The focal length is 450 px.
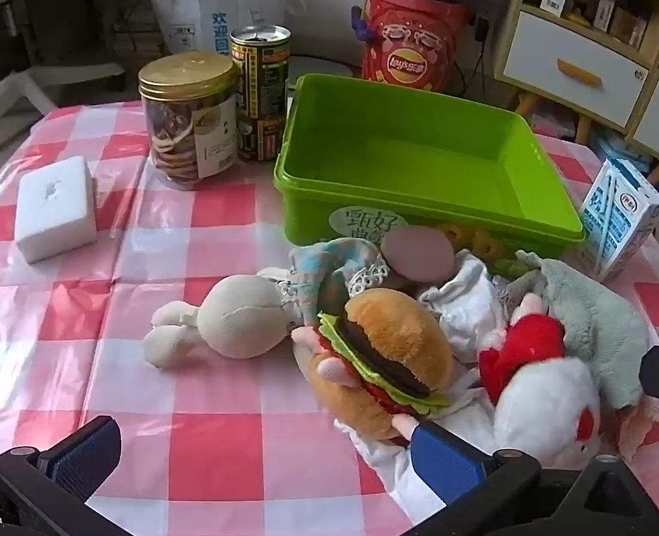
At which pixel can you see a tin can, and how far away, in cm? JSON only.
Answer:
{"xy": [260, 88], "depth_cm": 37.9}

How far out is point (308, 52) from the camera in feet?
4.525

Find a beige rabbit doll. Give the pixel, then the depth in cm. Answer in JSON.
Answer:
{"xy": [233, 318], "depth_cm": 26.9}

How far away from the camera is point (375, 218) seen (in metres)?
0.338

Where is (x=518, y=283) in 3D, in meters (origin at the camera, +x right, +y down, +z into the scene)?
(0.130, 0.008, 0.293)

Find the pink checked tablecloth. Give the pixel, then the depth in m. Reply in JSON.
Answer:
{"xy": [161, 384], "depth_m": 0.268}

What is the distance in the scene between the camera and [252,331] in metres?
0.271

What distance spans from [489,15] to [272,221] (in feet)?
3.628

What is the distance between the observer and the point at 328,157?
0.458 metres

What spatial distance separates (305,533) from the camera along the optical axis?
0.217 metres

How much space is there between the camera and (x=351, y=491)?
237 millimetres

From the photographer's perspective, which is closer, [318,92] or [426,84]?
[318,92]

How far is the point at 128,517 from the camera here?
20.7 centimetres

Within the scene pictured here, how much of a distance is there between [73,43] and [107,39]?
37.5 cm

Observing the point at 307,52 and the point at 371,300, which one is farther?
the point at 307,52

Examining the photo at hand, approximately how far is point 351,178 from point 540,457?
1.013 ft

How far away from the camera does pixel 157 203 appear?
1.260 feet

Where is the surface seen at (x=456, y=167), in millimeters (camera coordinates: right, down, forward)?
(142, -112, 479)

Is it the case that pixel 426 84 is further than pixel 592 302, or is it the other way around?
pixel 426 84

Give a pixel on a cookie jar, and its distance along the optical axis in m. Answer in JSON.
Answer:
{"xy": [189, 118], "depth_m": 0.352}

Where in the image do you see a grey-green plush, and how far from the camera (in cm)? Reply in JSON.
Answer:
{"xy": [595, 318], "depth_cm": 26.5}

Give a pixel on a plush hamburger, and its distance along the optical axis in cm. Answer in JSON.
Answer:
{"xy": [384, 361], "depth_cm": 22.0}

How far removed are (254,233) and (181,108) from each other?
12.2cm
